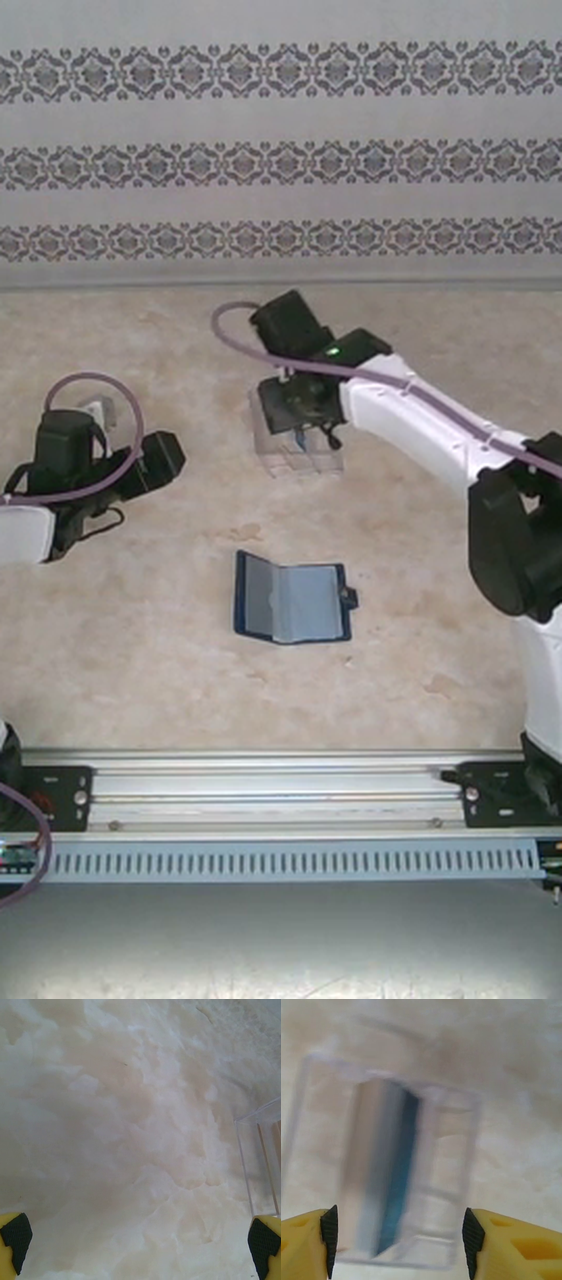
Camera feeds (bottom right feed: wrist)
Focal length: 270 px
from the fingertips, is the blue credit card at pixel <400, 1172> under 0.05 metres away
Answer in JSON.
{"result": false}
